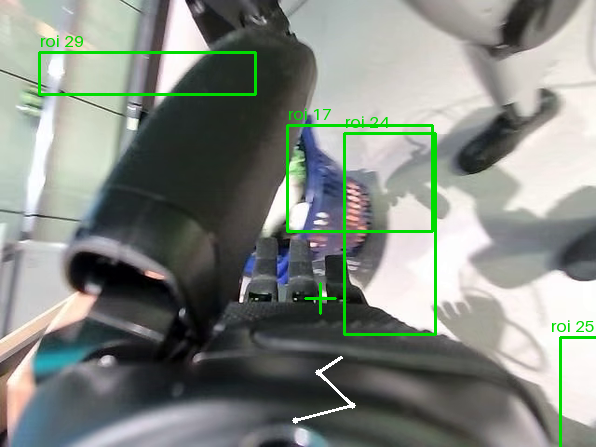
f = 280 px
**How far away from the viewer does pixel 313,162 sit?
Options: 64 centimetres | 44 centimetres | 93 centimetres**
44 centimetres

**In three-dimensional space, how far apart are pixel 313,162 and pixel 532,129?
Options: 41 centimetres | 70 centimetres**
41 centimetres

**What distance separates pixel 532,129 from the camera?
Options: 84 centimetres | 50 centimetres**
50 centimetres

